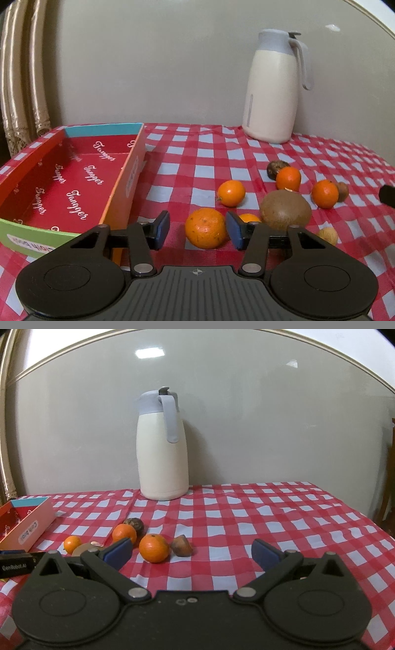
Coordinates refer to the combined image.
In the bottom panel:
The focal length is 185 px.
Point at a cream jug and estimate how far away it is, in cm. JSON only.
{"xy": [161, 457], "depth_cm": 40.6}
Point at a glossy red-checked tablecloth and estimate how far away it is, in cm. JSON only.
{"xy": [272, 517], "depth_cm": 34.7}
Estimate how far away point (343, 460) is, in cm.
53.7
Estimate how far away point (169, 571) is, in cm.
22.6
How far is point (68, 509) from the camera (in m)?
0.407
